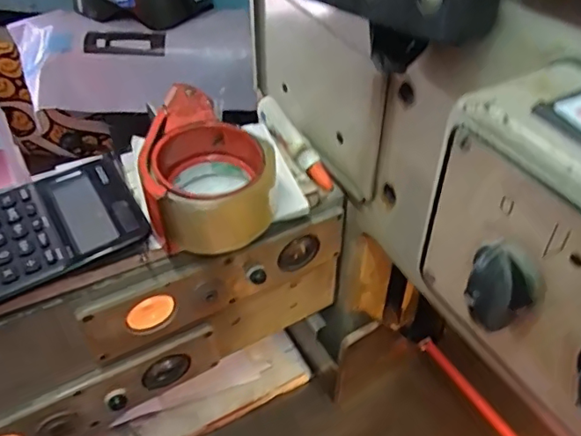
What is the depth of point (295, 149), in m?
0.48
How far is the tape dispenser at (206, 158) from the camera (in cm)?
41.8
